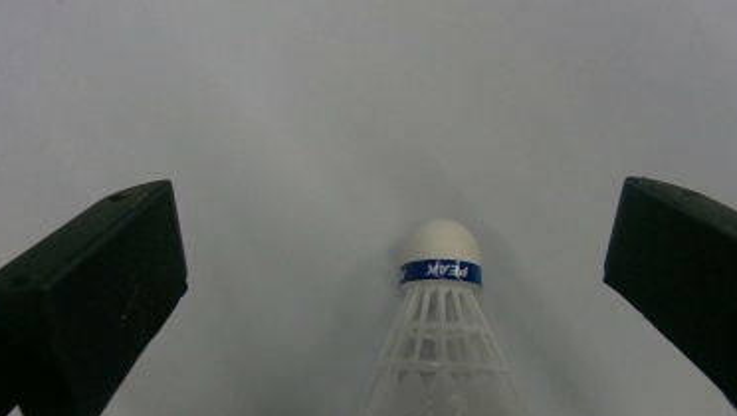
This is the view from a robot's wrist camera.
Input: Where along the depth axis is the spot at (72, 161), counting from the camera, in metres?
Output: 0.16 metres
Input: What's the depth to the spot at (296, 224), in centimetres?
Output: 15 centimetres
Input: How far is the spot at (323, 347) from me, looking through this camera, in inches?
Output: 6 inches
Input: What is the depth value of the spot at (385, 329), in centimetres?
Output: 15 centimetres
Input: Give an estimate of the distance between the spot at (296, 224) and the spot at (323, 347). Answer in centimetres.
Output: 4 centimetres
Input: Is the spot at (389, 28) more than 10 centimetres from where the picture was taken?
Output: Yes
